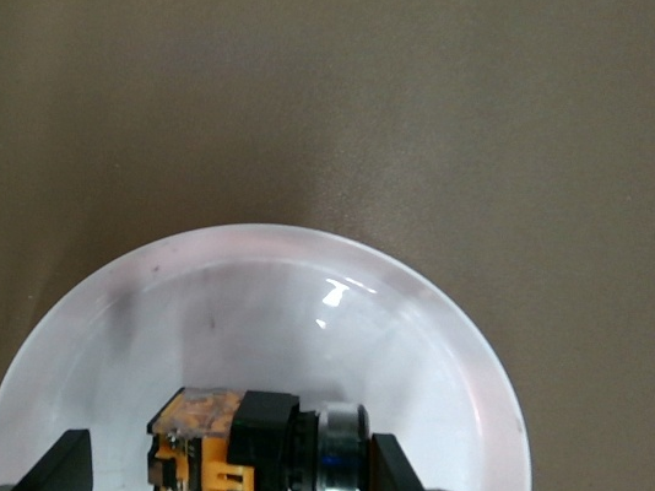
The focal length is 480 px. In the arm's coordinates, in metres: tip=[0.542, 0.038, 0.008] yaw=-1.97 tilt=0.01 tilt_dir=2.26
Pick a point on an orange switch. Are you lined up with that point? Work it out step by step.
Orange switch: at (258, 456)
Spot straight below the gripper: (235, 444)
Offset right in the image ≈ 0.009 m
Offset up in the image ≈ 0.007 m (measured parallel to the ground, though from here the point appears below the landing spot)
Image right, in the arm's axes = (cos(yaw), sin(yaw)) = (cos(-1.97), sin(-1.97)) = (-0.389, -0.921)
Image up, in the arm's axes = (-sin(yaw), cos(yaw)) = (0.921, -0.389)
Move = offset right × image right + offset up × image up = 0.009 × (-0.389, -0.921) + 0.007 × (0.921, -0.389) = (0.003, -0.011) m
Target = tip + move = (0.542, 0.038) + (0.003, -0.011) = (0.545, 0.027) m
Length of the move = √(0.003² + (-0.011)²) = 0.011 m
Lined up (within 0.02 m)? 0.011 < 0.02, so yes
